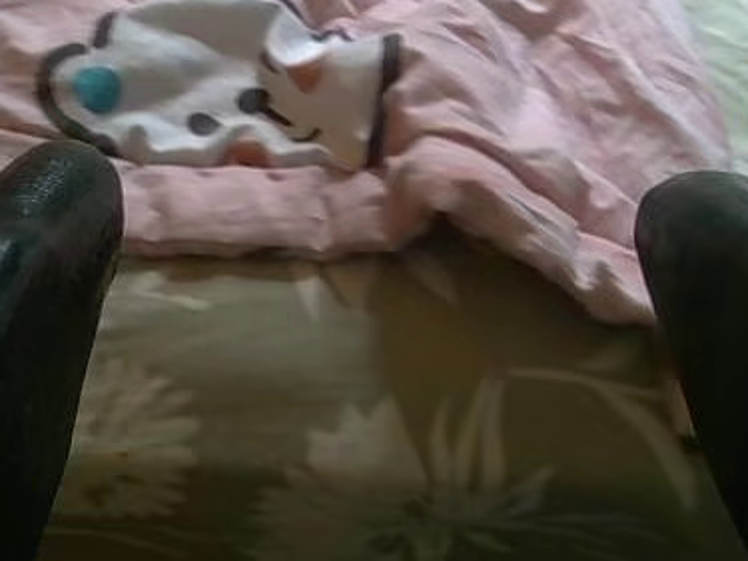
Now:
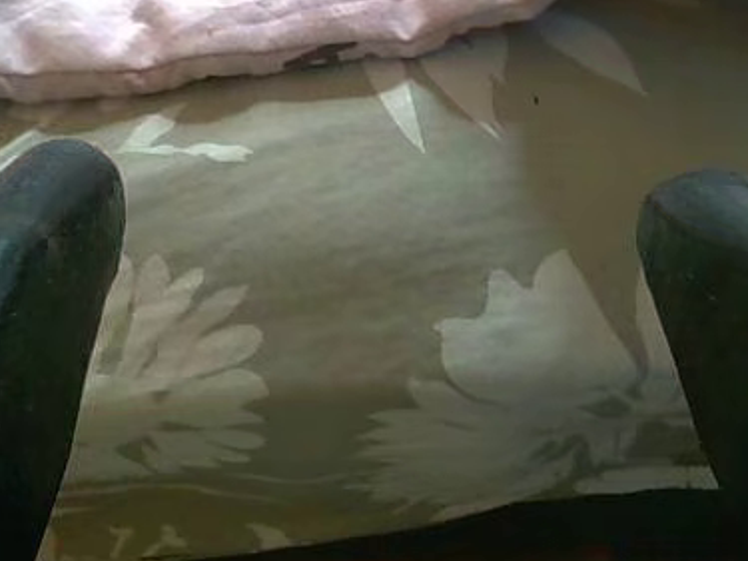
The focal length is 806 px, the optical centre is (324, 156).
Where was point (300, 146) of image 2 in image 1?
[241, 307]
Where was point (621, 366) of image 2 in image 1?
[419, 477]
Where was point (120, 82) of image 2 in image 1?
[134, 248]
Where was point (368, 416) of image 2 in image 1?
[256, 490]
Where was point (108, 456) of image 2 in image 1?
[79, 497]
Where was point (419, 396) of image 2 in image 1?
[291, 480]
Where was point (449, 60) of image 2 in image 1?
[345, 267]
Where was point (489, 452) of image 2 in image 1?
[335, 532]
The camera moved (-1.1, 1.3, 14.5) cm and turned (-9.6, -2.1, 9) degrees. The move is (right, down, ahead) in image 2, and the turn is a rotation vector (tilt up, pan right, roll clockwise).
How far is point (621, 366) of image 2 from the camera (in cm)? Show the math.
Same point in image 1: (419, 477)
Lens distortion: small
With the camera's turn undone = (419, 477) rotated by (9.6, 2.1, -9) degrees = (480, 311)
Disparity in x = 480 - 621 = -141 px
Pixels from centre = 480 - 324 = 156 px
Depth = (focal length · move right - pixels from centre · move ahead) / disparity = (806 · (-1.1) - 156 · 14.5) / (-141) = (-886.6 - 2262) / (-141) = -3148.6 / (-141) = 22.3 cm
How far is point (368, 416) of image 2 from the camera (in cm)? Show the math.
Same point in image 1: (256, 490)
Lens distortion: small
With the camera's turn undone = (256, 490) rotated by (9.6, 2.1, -9) degrees = (328, 345)
Disparity in y = 345 - 416 = -71 px
Pixels from centre = 345 - 156 = 189 px
Depth = (focal length · move down - pixels from centre · move ahead) / disparity = (806 · 1.3 - 189 · 14.5) / (-71) = (1047.8 - 2740.5) / (-71) = -1692.7 / (-71) = 23.8 cm
